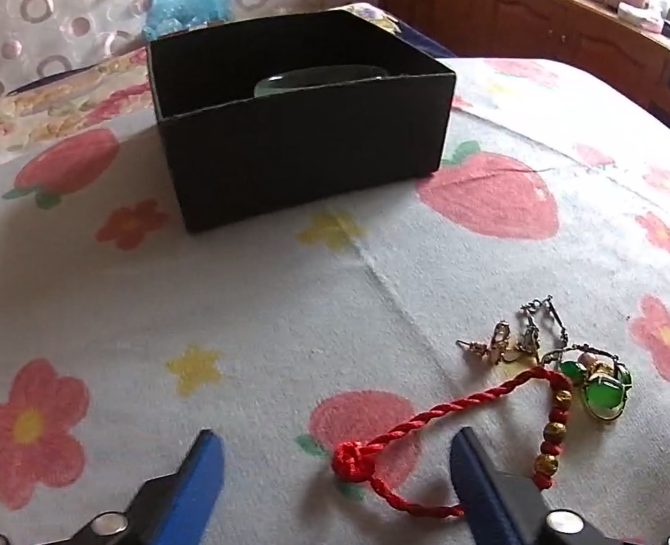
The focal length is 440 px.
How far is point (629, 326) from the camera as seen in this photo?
0.16 m

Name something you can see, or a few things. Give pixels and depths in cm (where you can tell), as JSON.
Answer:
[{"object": "bed", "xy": [211, 340], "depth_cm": 14.8}, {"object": "green pendant", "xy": [599, 390], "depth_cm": 12.6}, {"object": "pale green bangle", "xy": [318, 80]}, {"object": "black box", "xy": [303, 140], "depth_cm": 17.3}, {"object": "red cord", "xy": [442, 410]}]

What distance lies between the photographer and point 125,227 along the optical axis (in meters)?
0.19

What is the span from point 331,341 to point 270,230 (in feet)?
0.20

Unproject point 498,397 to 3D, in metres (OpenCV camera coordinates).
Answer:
(0.055, 0.041, 0.134)

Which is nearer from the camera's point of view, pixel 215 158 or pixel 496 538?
pixel 496 538

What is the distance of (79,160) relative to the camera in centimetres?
23.5

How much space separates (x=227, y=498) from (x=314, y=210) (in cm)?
12.7

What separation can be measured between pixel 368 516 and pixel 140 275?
0.417ft

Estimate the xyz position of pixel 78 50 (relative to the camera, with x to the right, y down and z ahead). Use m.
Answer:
(-1.117, -1.020, 1.521)

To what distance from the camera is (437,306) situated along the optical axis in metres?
0.16

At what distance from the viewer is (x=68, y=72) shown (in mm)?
1090

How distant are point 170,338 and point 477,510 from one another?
0.378 ft

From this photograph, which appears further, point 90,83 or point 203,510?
point 90,83

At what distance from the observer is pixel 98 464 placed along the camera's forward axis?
0.11 metres

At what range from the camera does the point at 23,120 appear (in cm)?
89.7

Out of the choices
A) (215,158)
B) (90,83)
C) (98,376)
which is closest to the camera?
(98,376)

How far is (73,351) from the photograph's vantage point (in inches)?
5.63
